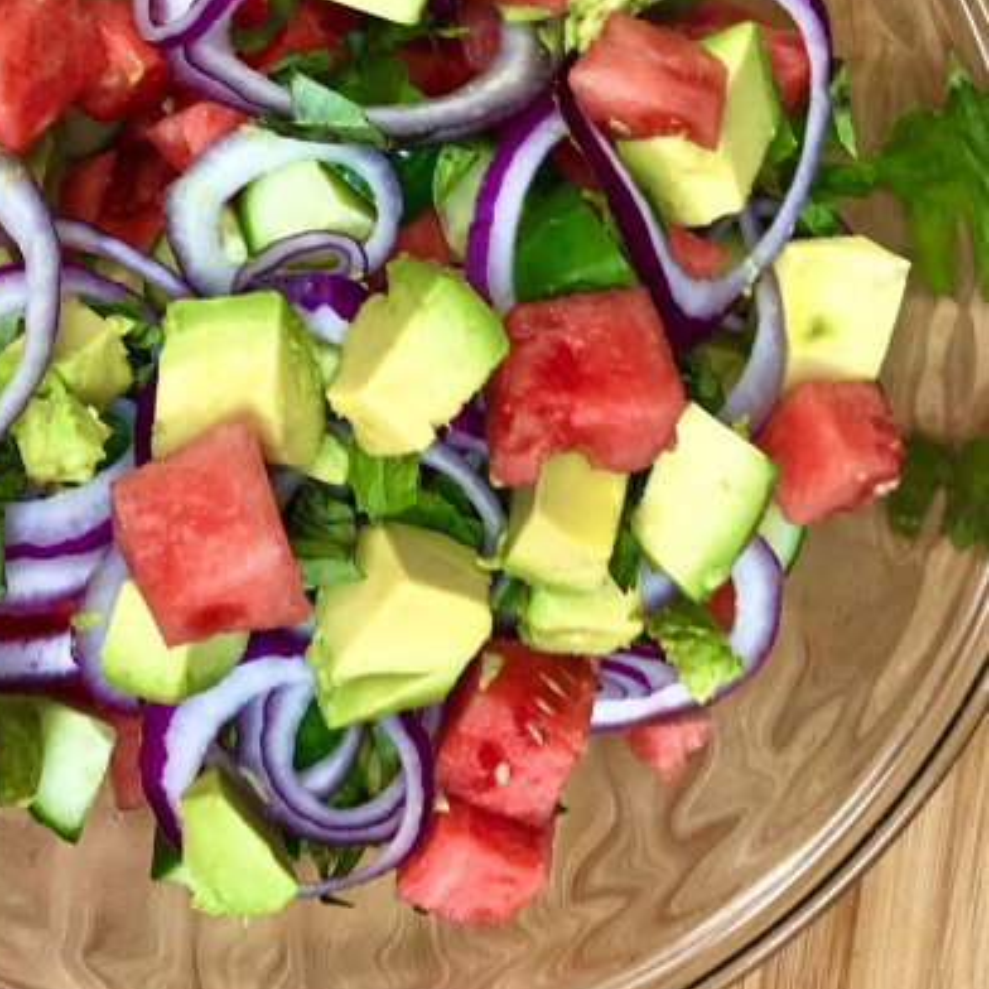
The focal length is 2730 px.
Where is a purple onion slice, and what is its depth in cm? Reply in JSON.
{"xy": [508, 203], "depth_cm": 42.4}
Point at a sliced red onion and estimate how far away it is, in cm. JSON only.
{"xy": [629, 203], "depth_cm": 42.2}
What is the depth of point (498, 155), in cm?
42.7
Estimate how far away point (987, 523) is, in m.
0.468
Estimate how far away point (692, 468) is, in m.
0.422
